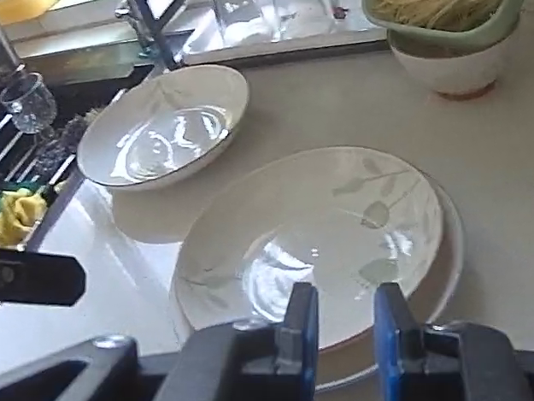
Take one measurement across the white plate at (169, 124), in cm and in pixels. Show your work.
True size ≈ 18.1 cm
Opposite edges: (87, 177), (245, 81)
Size in the image = √((245 - 87)² + (177 - 81)²) = 185 px
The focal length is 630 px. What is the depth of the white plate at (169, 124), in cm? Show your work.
Depth = focal length · true size / size in the image = 630 · 18.1 / 185 = 61.6 cm
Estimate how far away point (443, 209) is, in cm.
39.5
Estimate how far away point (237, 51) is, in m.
0.69
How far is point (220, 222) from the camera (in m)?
0.47
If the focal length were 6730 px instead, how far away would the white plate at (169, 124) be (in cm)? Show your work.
Depth = focal length · true size / size in the image = 6730 · 18.1 / 185 = 658.4 cm
